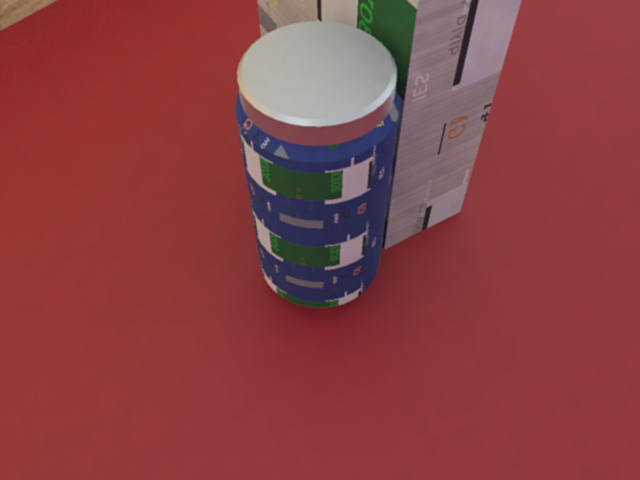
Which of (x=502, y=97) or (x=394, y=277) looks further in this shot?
(x=502, y=97)

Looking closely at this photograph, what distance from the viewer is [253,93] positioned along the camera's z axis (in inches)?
9.94

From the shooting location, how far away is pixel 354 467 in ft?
1.021

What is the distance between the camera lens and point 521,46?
511mm

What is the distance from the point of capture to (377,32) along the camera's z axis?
28.3 centimetres

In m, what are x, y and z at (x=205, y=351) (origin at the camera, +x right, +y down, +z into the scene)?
(-0.066, 0.065, 0.350)

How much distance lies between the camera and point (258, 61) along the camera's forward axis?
0.265m

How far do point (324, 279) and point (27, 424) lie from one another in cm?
17.8

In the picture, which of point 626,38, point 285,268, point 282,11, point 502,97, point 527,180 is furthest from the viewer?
point 626,38

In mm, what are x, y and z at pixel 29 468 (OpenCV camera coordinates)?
(-150, 118, 312)

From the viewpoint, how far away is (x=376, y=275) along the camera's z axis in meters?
0.379

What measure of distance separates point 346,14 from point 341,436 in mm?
218

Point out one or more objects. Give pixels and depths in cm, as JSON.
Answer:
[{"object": "jar", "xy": [318, 157], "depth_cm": 25.6}]

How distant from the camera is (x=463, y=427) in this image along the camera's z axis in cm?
32.3

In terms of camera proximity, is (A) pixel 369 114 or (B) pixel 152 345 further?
(B) pixel 152 345

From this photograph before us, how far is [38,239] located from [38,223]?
0.045ft

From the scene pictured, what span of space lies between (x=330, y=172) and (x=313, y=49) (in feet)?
0.186

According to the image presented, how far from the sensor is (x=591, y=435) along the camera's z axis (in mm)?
320
